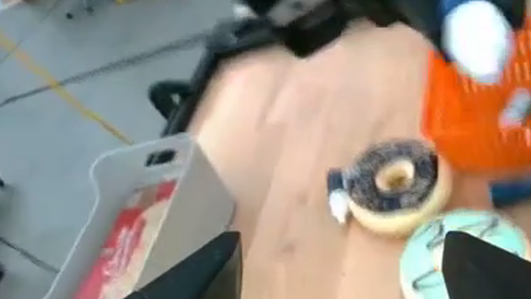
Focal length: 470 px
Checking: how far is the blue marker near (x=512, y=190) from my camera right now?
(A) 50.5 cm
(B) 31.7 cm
(B) 31.7 cm

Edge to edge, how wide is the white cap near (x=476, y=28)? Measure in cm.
2.0 cm.

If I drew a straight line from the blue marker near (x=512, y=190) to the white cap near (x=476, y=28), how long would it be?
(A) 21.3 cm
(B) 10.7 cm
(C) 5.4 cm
(A) 21.3 cm

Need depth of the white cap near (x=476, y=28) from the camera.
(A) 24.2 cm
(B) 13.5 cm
(B) 13.5 cm

